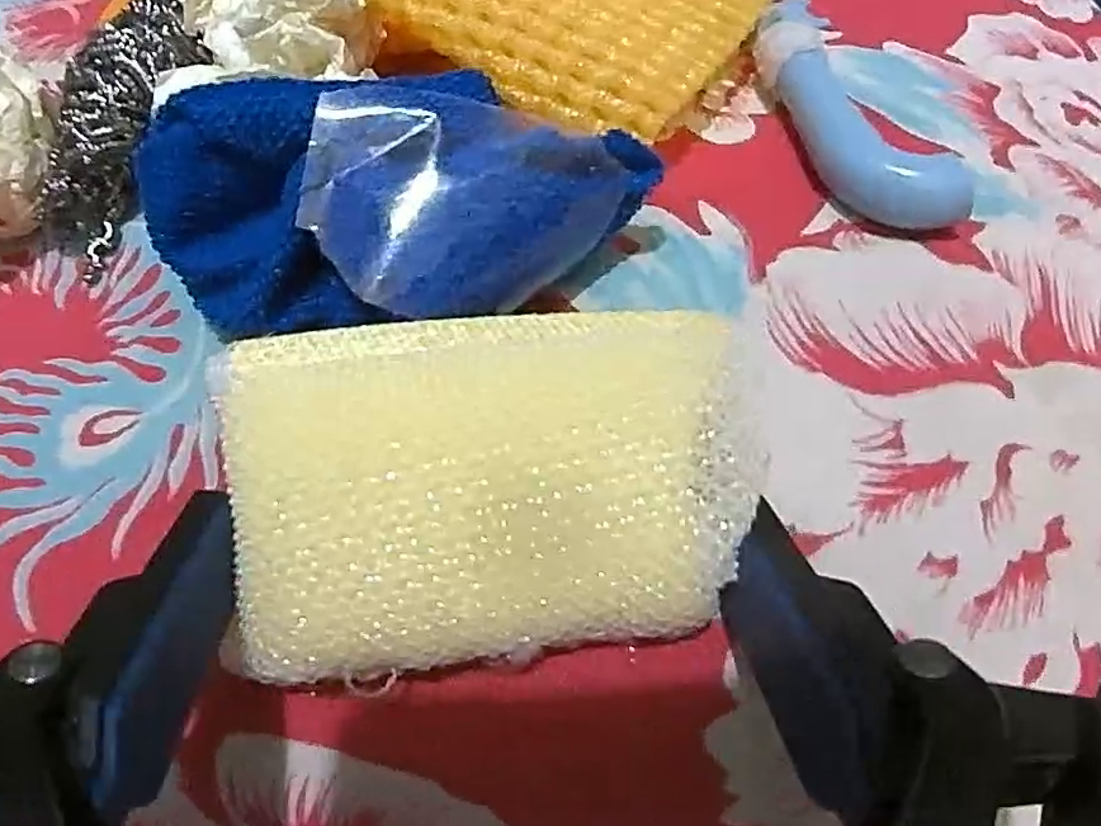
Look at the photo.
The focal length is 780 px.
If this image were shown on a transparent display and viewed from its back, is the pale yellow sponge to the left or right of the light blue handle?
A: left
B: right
B

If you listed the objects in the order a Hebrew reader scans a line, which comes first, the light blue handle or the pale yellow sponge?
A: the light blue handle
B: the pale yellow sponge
A

